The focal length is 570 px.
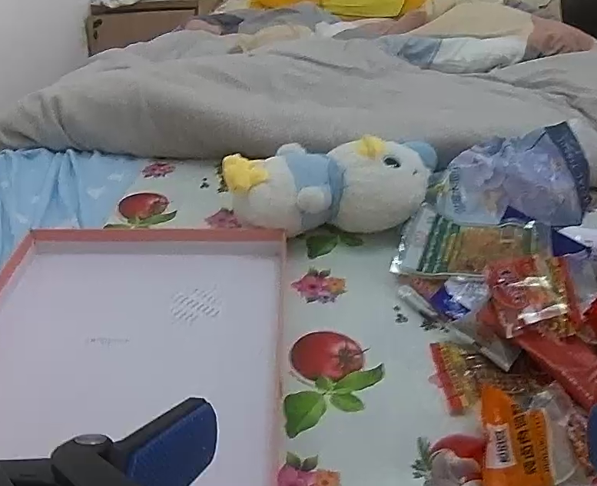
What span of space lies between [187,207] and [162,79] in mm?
259

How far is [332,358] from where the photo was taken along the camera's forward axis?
20.44 inches

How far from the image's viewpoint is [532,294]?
0.496 meters

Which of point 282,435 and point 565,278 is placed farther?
point 565,278

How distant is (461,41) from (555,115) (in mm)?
367

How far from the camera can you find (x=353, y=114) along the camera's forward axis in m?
0.828

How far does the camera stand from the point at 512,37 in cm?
115.8

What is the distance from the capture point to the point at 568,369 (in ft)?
1.489

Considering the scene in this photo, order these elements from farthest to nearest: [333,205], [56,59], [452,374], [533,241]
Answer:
[56,59]
[333,205]
[533,241]
[452,374]

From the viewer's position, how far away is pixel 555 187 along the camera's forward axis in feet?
2.112

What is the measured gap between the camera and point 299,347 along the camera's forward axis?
21.00 inches

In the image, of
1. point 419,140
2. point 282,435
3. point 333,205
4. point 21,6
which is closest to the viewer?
point 282,435

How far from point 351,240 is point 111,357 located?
314mm

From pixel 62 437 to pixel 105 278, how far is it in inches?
8.53

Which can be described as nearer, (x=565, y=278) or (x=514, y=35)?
(x=565, y=278)

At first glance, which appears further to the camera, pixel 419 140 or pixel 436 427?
pixel 419 140

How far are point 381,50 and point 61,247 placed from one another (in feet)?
2.473

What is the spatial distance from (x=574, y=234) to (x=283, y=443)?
405mm

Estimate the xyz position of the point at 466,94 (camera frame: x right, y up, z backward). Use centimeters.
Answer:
(28.2, 25.7, -93.7)

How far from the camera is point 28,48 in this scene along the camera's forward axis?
58.90 inches

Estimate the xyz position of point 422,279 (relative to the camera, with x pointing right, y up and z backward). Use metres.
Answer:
(0.131, -0.038, -0.598)

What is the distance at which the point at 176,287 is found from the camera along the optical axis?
602mm

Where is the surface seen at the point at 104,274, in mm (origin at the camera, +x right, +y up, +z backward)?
(-219, -33, -619)
